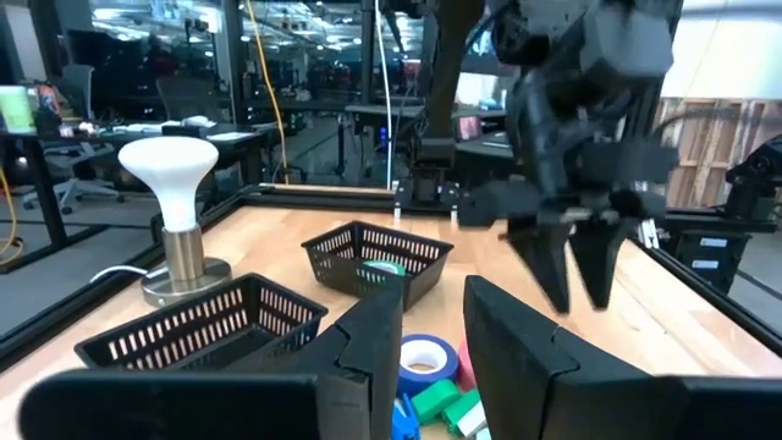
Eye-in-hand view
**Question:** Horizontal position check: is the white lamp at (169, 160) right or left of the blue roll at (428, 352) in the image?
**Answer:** left

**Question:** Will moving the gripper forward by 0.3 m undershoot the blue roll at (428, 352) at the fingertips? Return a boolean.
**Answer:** false

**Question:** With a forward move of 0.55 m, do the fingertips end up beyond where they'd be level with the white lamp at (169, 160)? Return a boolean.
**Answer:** true

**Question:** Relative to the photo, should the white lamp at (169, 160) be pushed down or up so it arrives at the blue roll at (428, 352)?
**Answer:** down

